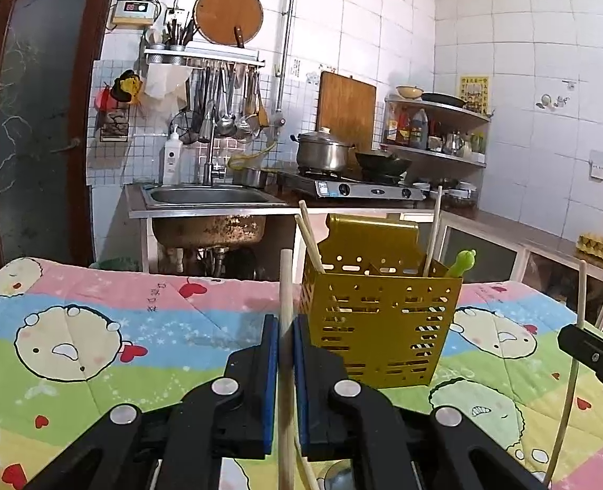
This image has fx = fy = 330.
Operator: Along the viewing direction, how far away is the dark door at 37,120?
Robot: About 1044 mm from the camera.
Operator: What's the distance from my viewpoint to the pot at 322,154?
Robot: Depth: 1424 mm.
Operator: How much is the distance from the pot at 322,154 to the wooden chopstick at 285,289?
Robot: About 1363 mm.
Operator: What's the distance to the steel sink at 206,204 from the camera position?
Robot: Somewhere near 1079 mm.
Operator: How much distance separates the camera from the yellow perforated utensil holder at 383,326?
Robot: The camera is 296 mm from the yellow perforated utensil holder at 383,326.
